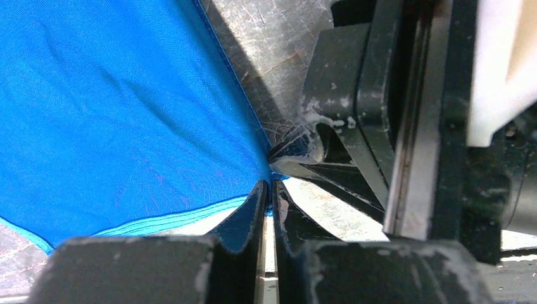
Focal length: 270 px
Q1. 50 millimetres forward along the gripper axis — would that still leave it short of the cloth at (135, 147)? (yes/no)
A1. no

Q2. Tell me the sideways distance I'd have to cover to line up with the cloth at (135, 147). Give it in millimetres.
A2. left by 87 millimetres

